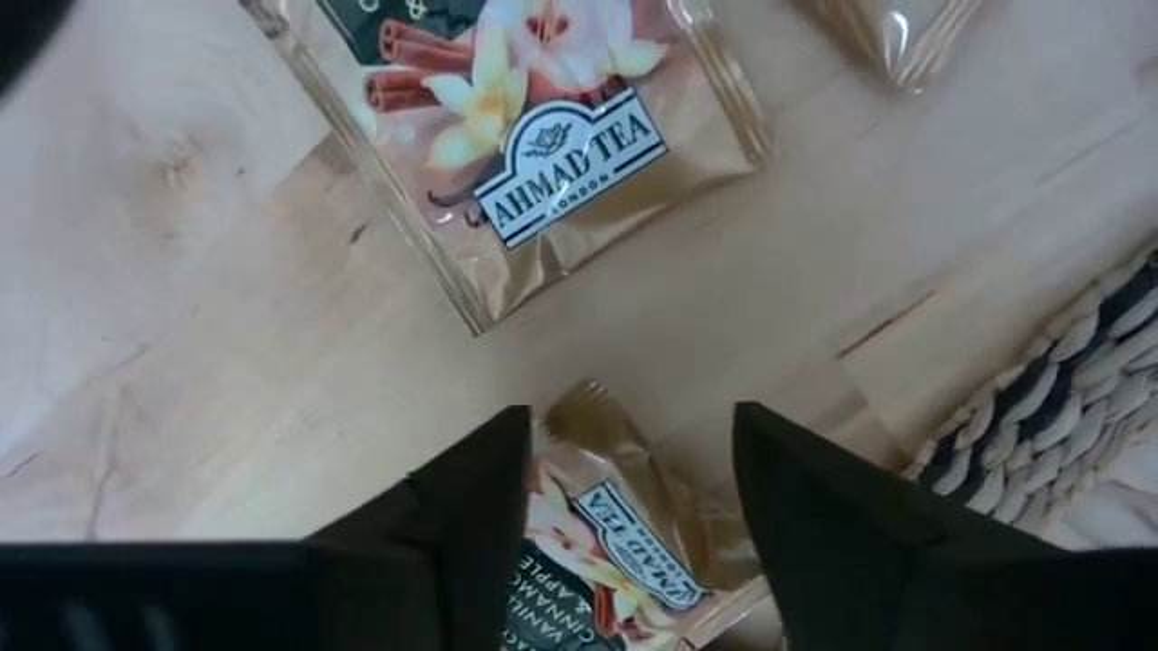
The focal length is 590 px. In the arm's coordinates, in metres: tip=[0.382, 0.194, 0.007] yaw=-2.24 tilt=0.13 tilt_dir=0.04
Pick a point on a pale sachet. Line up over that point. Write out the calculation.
Pale sachet: pixel (607, 525)
Where the gripper would land: (636, 417)
Offset right in the picture ≈ -0.006 m
Offset up in the picture ≈ -0.020 m
Picture right, in the arm's axes = (cos(yaw), sin(yaw)) = (cos(-2.24), sin(-2.24)) = (-0.620, -0.784)
Picture up, in the arm's axes = (-sin(yaw), cos(yaw)) = (0.784, -0.620)
Move = offset right · picture right + offset up · picture up = -0.006 · (-0.620, -0.784) + (-0.020) · (0.784, -0.620) = (-0.012, 0.017) m
New position = tip + move = (0.382, 0.194) + (-0.012, 0.017) = (0.370, 0.211) m
Length of the move = √((-0.012)² + 0.017²) = 0.021 m
Lined up to begin with (within 0.02 m)? 0.021 ≥ 0.02, so no
